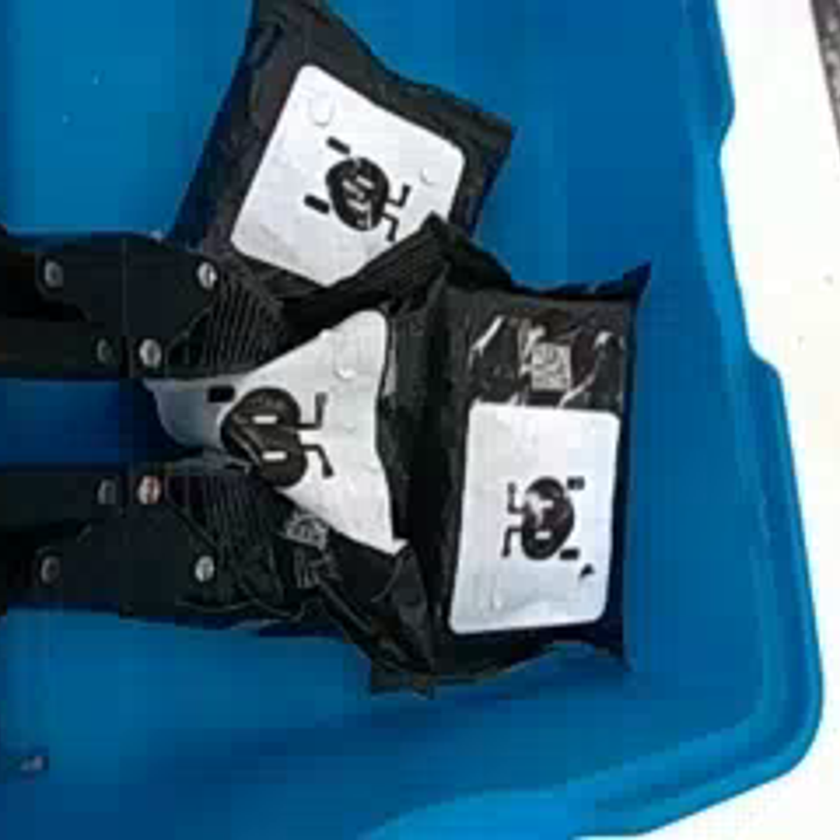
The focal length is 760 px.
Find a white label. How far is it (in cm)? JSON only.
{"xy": [358, 173], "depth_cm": 22.2}
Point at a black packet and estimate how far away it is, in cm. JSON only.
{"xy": [309, 194], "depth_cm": 21.4}
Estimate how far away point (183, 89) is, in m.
0.23
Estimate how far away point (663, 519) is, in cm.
25.0
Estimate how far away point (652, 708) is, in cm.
22.8
